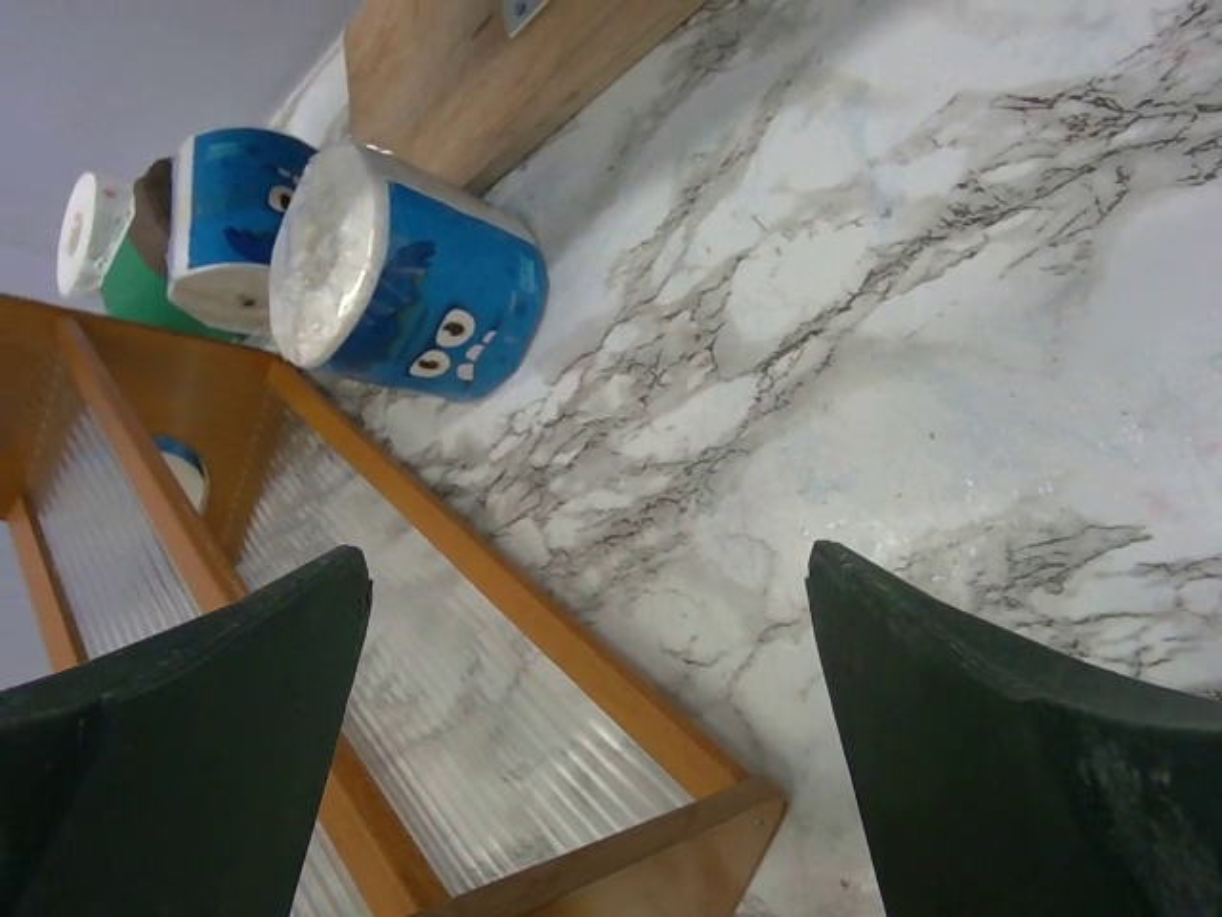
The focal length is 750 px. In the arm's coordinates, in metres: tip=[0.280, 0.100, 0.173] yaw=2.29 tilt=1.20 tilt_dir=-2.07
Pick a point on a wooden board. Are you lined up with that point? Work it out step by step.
Wooden board: at (461, 96)
Going straight down, the gripper lands at: (899, 580)
Error right in the picture ≈ -0.233 m
Error up in the picture ≈ 0.301 m
Picture right, in the arm's axes = (cos(yaw), sin(yaw)) = (cos(2.29), sin(2.29)) = (-0.659, 0.752)
Picture up, in the arm's axes = (-sin(yaw), cos(yaw)) = (-0.752, -0.659)
Move = error right · picture right + error up · picture up = -0.233 · (-0.659, 0.752) + 0.301 · (-0.752, -0.659) = (-0.073, -0.374) m
Goal = tip + move = (0.280, 0.100) + (-0.073, -0.374) = (0.207, -0.274) m
Length of the move = √((-0.073)² + (-0.374)²) = 0.381 m
Lined up (within 0.02 m)? 0.381 ≥ 0.02, so no
